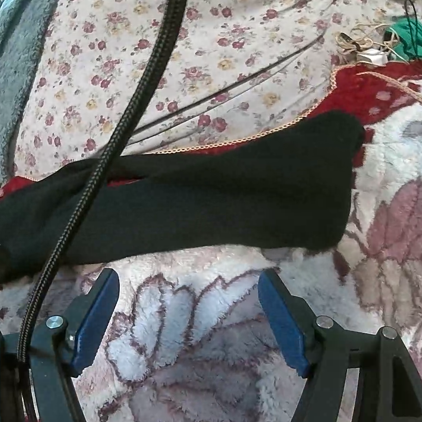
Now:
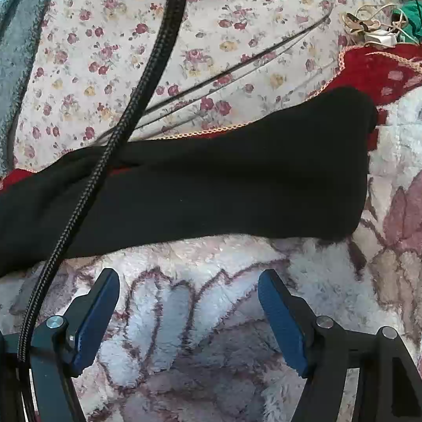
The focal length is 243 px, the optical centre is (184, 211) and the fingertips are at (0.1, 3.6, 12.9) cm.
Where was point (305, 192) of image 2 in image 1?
[294, 207]
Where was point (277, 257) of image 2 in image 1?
[268, 265]
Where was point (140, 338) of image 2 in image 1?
[146, 336]
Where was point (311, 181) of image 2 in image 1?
[300, 197]
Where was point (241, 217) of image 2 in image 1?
[236, 229]
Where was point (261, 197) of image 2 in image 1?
[254, 211]
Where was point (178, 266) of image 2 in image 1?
[179, 273]
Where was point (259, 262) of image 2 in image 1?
[252, 269]
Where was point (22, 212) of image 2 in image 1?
[24, 219]
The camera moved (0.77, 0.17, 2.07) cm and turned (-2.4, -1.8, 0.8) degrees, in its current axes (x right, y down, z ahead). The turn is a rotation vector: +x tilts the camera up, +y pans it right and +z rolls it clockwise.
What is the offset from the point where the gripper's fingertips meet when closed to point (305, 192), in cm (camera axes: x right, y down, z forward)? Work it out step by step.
In image 1: (294, 207)
Lens distortion: too large to triangulate
Depth ≈ 17.1 cm
Right of the camera ≈ 9.4 cm
Down from the camera ≈ -1.4 cm
Offset = (right, down, depth) − fingertips = (9.4, -1.4, 17.1) − (0.1, 3.6, 12.9) = (9.3, -5.0, 4.2) cm
Between the fingers? no
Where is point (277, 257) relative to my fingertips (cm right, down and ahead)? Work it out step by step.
In image 1: (268, 265)
Lens distortion: small
With the camera's turn undone = (268, 265) rotated by (2.4, 1.8, -0.8) degrees = (277, 254)
Shift in y = 254 − 257 = -3 px, too small to triangulate
Depth ≈ 16.6 cm
Right of the camera ≈ 6.8 cm
Down from the camera ≈ 3.4 cm
Offset = (right, down, depth) − fingertips = (6.8, 3.4, 16.6) − (0.1, 3.6, 12.9) = (6.7, -0.2, 3.7) cm
Between the fingers? no
